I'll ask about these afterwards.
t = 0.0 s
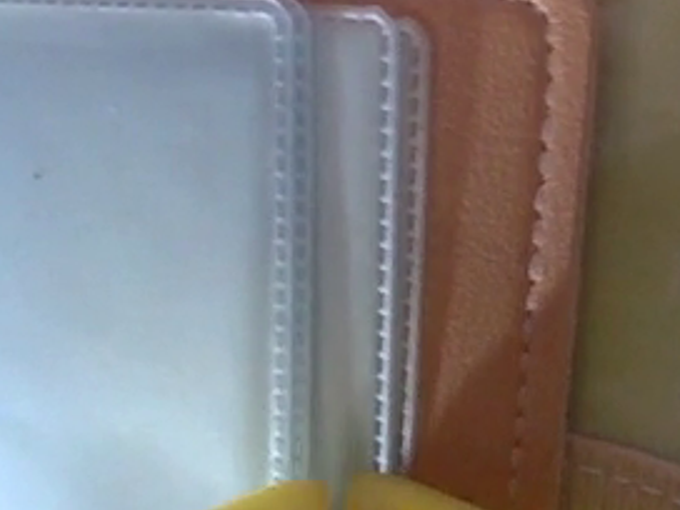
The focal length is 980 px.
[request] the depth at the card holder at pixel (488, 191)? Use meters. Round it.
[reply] 0.09
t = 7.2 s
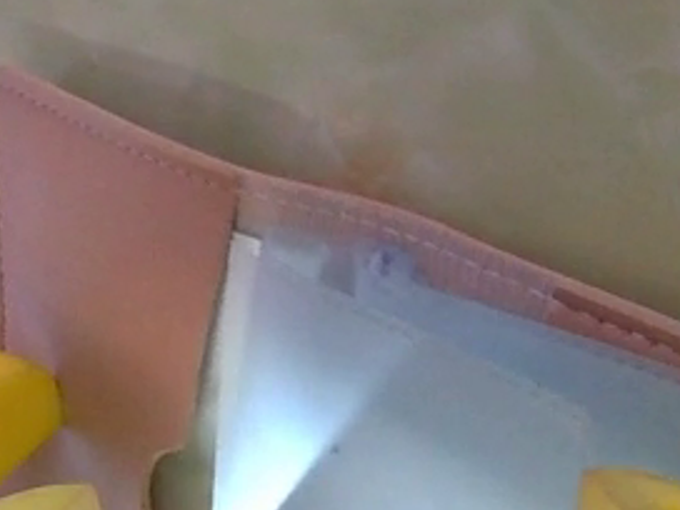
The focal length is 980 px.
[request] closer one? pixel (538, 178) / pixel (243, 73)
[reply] pixel (538, 178)
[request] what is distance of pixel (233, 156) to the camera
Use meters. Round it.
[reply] 0.14
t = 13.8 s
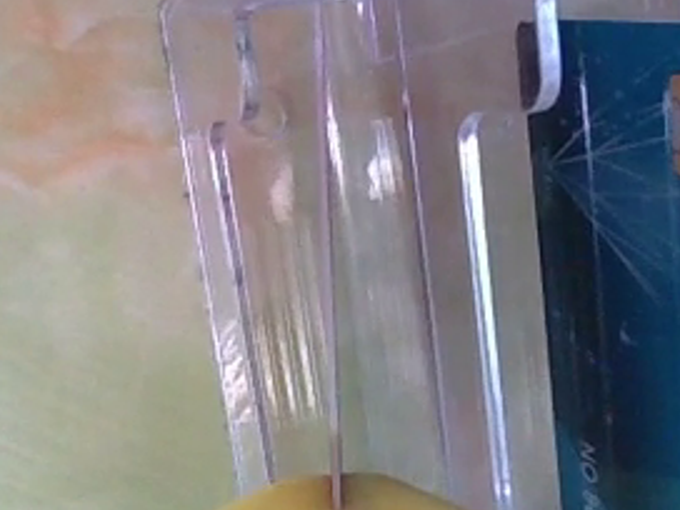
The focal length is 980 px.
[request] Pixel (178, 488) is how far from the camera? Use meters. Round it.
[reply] 0.15
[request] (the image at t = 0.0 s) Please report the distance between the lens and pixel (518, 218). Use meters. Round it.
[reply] 0.09
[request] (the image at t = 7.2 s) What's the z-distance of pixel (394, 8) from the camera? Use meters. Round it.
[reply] 0.12
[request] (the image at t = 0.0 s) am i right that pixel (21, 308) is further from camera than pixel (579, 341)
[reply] yes
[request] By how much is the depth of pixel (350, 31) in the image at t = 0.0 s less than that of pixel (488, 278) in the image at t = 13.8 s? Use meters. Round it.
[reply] 0.06
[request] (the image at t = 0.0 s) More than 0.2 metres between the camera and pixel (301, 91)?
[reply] no
